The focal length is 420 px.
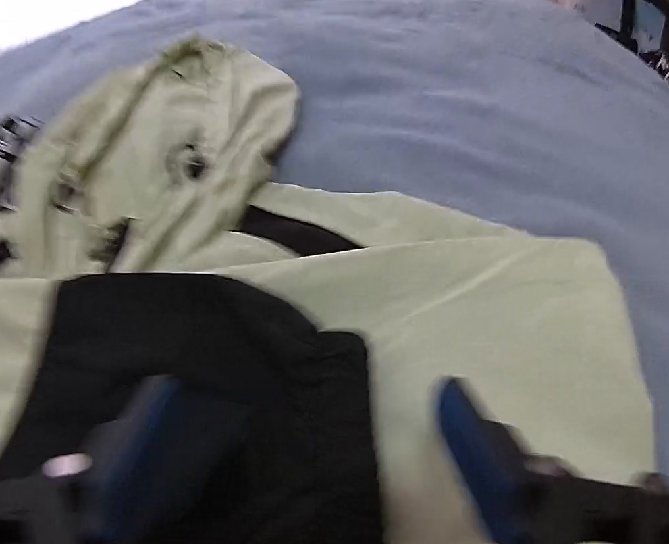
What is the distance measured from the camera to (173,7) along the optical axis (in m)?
0.651

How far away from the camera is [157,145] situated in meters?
0.300

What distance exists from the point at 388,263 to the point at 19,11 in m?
1.258

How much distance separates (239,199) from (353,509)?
0.644 ft

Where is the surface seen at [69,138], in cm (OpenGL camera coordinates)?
(-24.4, 12.4, -30.9)

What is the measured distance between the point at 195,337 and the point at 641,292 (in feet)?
0.867

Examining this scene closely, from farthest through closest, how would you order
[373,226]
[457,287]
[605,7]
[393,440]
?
1. [605,7]
2. [373,226]
3. [457,287]
4. [393,440]

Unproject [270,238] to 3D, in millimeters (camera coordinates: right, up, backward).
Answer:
(-39, 20, -247)

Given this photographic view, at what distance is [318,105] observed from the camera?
35.4 cm

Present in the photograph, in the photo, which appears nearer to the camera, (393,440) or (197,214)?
(393,440)

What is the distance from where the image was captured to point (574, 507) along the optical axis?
0.062 meters

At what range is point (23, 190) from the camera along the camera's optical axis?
26.4 cm

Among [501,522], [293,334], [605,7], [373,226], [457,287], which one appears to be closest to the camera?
[501,522]

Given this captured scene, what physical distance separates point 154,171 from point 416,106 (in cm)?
23.0

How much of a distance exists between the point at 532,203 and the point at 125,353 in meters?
0.272

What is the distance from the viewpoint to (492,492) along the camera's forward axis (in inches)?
3.02

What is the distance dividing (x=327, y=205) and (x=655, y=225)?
24.8cm

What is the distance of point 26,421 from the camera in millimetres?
167

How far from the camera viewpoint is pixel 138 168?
0.292 meters

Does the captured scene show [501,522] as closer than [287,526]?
Yes

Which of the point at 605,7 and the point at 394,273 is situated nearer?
the point at 394,273

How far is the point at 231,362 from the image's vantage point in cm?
18.5

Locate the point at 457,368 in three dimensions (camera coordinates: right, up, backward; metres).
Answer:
(0.058, -0.045, -0.184)
